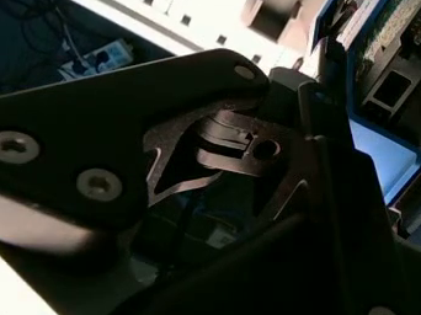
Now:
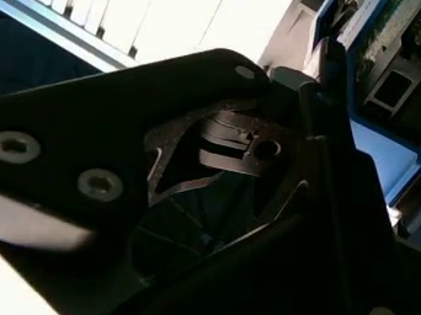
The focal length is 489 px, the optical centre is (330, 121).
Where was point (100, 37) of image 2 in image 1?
out of view
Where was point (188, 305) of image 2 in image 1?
on the gripper
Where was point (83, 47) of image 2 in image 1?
out of view
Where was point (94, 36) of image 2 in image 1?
out of view
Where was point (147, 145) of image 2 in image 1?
on the gripper
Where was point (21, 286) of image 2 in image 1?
on the gripper
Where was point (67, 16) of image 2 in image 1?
out of view
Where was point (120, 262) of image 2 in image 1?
on the gripper
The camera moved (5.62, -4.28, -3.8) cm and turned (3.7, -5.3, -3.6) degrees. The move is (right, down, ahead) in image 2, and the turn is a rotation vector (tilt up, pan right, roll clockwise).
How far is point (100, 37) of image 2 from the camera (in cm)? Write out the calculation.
Match in image 1: out of view, so can't triangulate
Depth by eye ≈ 53.0 cm
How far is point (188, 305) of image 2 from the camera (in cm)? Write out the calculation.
Match in image 1: it moves with the camera, so can't triangulate
Depth by eye ≈ 6.4 cm
